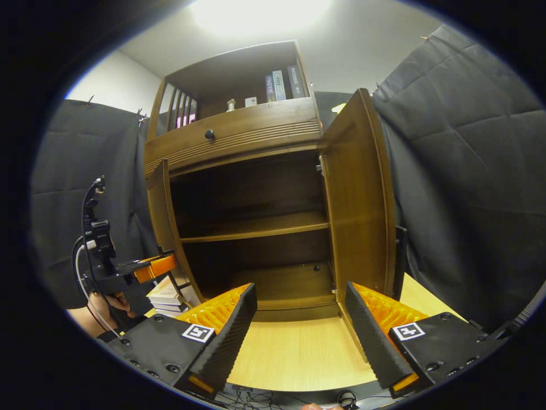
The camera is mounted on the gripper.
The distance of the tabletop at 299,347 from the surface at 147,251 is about 1.36 m.
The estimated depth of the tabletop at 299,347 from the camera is 0.40 m.
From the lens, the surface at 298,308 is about 0.54 m away.
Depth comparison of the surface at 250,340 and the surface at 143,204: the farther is the surface at 143,204.
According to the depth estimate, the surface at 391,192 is 0.15 m from the camera.
